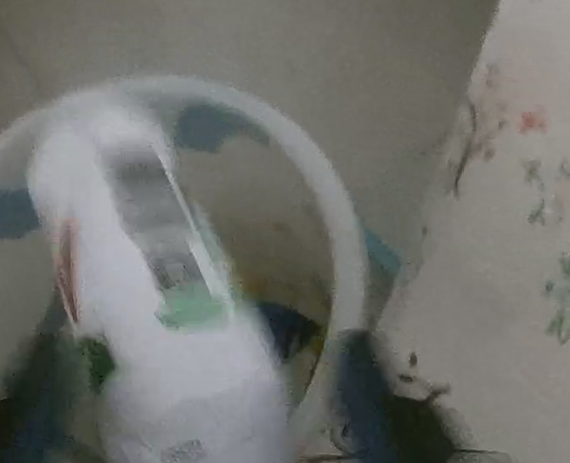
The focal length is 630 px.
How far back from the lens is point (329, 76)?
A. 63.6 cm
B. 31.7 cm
A.
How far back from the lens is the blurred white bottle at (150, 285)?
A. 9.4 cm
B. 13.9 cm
A.
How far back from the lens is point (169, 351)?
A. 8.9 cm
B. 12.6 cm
A.
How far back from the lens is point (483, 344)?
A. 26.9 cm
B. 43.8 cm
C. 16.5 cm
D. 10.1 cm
C.
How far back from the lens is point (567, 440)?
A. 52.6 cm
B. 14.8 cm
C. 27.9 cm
B.
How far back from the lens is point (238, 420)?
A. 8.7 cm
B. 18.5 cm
A.
